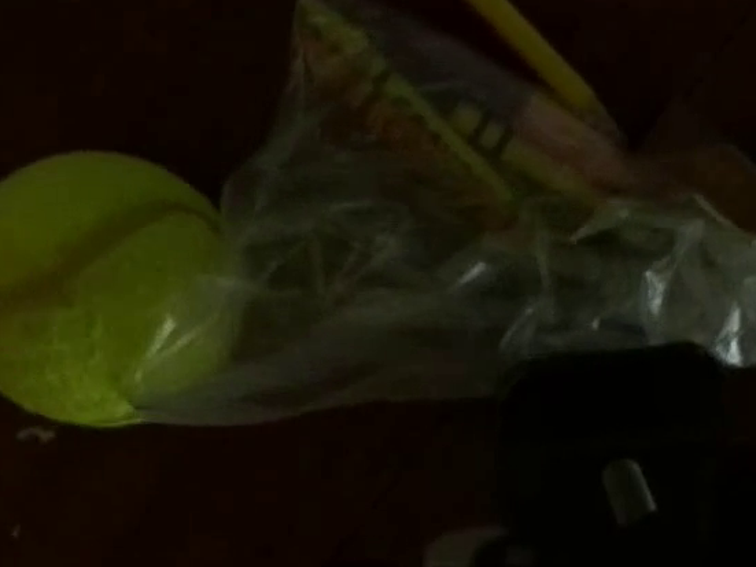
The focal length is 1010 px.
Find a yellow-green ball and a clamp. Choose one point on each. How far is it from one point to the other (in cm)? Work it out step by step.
Yellow-green ball: at (83, 290), depth ≈ 21.4 cm
Clamp: at (618, 404), depth ≈ 19.6 cm
Gap across the image ≈ 11.3 cm
Depth gap = 21.4 - 19.6 = 1.8 cm
Distance = √(gap across the image² + depth gap²) = √(11.3² + 1.8²) = 11.4 cm
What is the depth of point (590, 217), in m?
0.21
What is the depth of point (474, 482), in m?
0.29
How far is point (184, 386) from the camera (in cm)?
22.0
